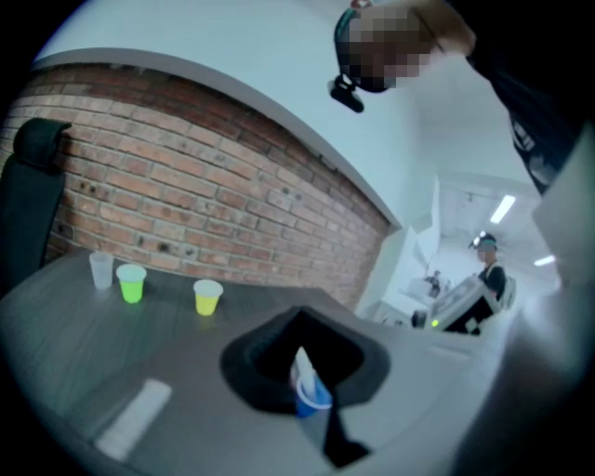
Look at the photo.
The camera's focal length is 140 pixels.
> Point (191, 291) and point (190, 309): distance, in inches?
approx. 3.4 in
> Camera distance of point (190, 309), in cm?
approx. 30.1 cm
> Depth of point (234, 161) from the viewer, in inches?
approx. 17.1 in
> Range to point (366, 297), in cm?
approx. 120.4 cm
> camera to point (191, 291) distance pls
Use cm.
approx. 36.9 cm
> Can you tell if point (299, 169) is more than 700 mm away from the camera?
no
